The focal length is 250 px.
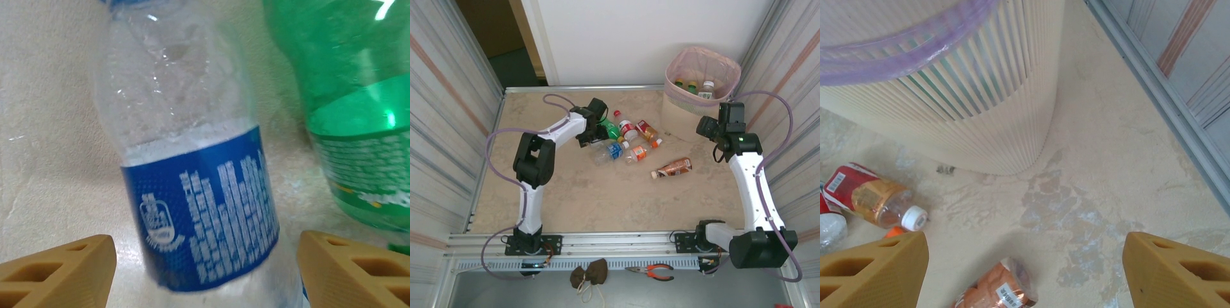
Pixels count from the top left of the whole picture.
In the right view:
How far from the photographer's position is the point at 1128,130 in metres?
0.357

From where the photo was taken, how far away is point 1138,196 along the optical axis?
1.069 ft

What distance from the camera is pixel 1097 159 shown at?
0.350 m

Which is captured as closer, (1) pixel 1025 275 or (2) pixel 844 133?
(1) pixel 1025 275

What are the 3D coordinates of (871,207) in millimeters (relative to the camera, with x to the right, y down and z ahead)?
(-188, 68, 310)

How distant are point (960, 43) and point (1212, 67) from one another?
0.364 metres

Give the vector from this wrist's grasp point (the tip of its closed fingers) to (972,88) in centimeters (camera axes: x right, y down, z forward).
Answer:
(-2.9, -6.9, 4.4)

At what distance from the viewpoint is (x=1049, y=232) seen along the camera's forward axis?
0.326 metres

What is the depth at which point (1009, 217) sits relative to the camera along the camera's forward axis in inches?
13.36

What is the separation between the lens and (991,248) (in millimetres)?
329

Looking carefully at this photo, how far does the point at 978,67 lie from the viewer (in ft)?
0.410

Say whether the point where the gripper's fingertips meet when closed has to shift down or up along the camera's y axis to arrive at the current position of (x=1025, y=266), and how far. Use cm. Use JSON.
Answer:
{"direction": "down", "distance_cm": 11.0}

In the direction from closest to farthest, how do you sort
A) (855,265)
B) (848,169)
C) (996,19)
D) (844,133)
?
1. (855,265)
2. (996,19)
3. (848,169)
4. (844,133)

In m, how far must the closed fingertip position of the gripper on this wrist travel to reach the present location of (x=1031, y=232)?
0.246

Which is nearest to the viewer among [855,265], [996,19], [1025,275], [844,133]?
[855,265]

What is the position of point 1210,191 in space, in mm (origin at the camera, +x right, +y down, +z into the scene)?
(238, 49, 316)

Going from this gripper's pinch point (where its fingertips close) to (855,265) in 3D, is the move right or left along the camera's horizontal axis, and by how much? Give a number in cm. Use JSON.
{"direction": "left", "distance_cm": 4.9}

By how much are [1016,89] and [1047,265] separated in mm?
237

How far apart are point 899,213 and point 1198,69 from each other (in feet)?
1.487

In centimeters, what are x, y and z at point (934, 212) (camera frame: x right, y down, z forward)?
(-12.7, 8.5, 35.6)

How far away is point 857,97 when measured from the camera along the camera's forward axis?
0.140 meters

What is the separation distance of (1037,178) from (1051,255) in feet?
0.331

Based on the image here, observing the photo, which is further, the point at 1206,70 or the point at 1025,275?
the point at 1206,70

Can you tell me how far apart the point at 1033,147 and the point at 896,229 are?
0.650 feet

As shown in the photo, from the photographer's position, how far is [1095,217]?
324 millimetres

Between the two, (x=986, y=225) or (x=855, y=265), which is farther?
(x=986, y=225)

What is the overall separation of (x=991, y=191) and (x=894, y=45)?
0.279 meters
